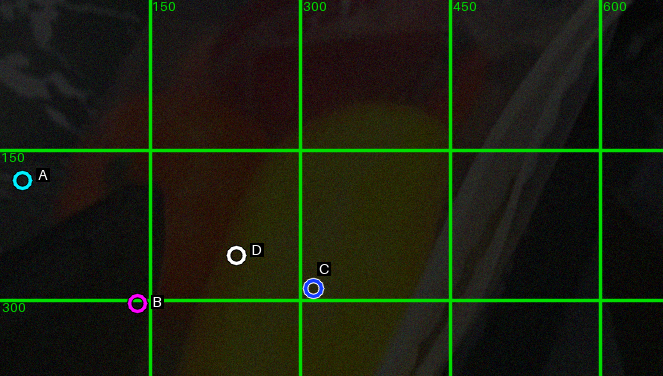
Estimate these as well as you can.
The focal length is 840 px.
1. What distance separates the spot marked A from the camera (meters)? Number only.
0.396
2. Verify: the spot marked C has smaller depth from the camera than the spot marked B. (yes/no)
No
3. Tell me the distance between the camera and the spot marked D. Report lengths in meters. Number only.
0.235
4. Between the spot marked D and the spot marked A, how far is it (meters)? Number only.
0.201
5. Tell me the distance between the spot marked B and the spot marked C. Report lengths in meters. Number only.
0.084
